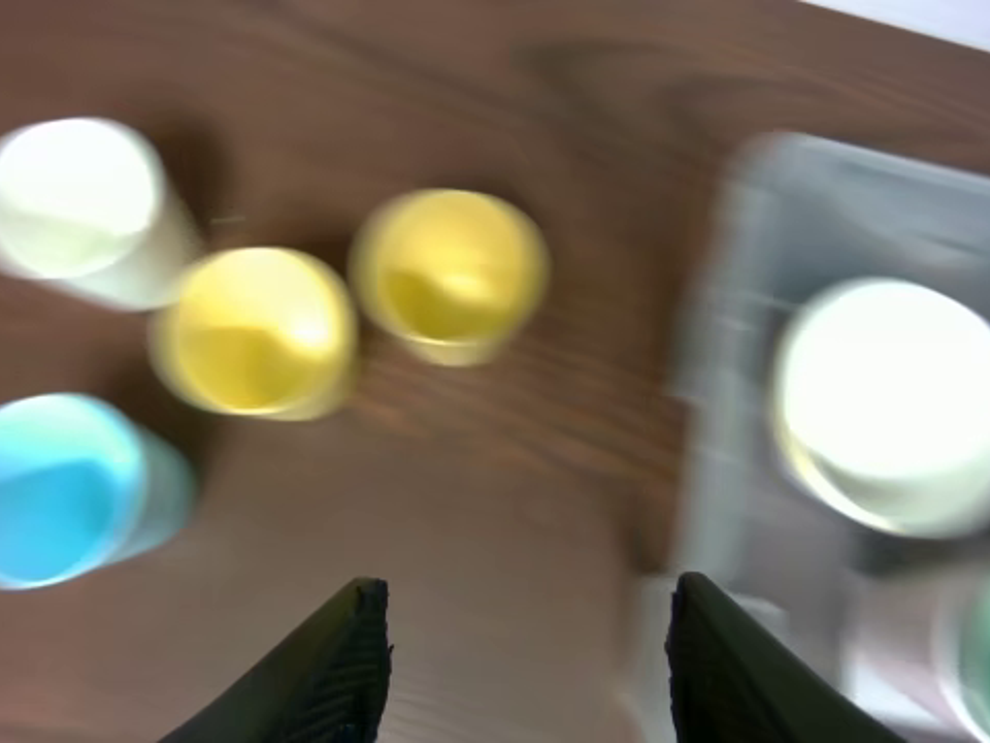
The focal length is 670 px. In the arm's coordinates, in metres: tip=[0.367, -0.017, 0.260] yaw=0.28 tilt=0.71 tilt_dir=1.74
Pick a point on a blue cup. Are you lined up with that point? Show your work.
Blue cup: pixel (62, 486)
Where the gripper would land if it went straight down: (462, 559)
Offset right in the picture ≈ -0.200 m
Offset up in the picture ≈ 0.033 m
Picture right, in the arm's axes = (cos(yaw), sin(yaw)) = (cos(0.28), sin(0.28)) = (0.961, 0.276)
Picture up, in the arm's axes = (-sin(yaw), cos(yaw)) = (-0.276, 0.961)
Move = offset right * picture right + offset up * picture up = -0.200 * (0.961, 0.276) + 0.033 * (-0.276, 0.961) = (-0.201, -0.023) m
New position = tip + move = (0.367, -0.017) + (-0.201, -0.023) = (0.166, -0.040) m
Distance to move = sqrt((-0.201)^2 + (-0.023)^2) = 0.202 m
Lined up (within 0.02 m)? 0.202 >= 0.02, so no
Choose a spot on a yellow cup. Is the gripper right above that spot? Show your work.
Yellow cup: pixel (254, 333)
Where the gripper would land if it went straight down: (462, 559)
Offset right in the picture ≈ -0.115 m
Offset up in the picture ≈ 0.115 m
Picture right, in the arm's axes = (cos(yaw), sin(yaw)) = (cos(0.28), sin(0.28)) = (0.961, 0.276)
Picture up, in the arm's axes = (-sin(yaw), cos(yaw)) = (-0.276, 0.961)
Move = offset right * picture right + offset up * picture up = -0.115 * (0.961, 0.276) + 0.115 * (-0.276, 0.961) = (-0.142, 0.079) m
New position = tip + move = (0.367, -0.017) + (-0.142, 0.079) = (0.225, 0.062) m
Distance to move = sqrt((-0.142)^2 + 0.079^2) = 0.162 m
Lined up (within 0.02 m)? 0.162 >= 0.02, so no
